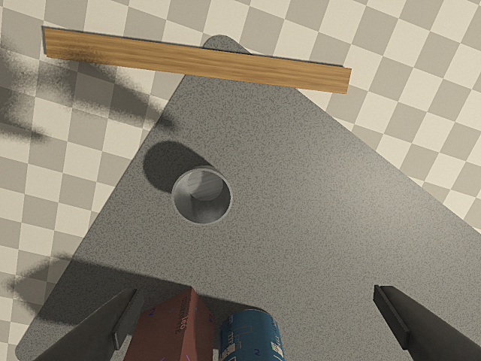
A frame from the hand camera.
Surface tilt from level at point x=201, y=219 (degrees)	81
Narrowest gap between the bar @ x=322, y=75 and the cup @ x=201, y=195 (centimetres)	7.2
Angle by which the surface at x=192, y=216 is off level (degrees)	82
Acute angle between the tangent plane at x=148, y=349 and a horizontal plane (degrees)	90
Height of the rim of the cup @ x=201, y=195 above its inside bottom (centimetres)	3.4
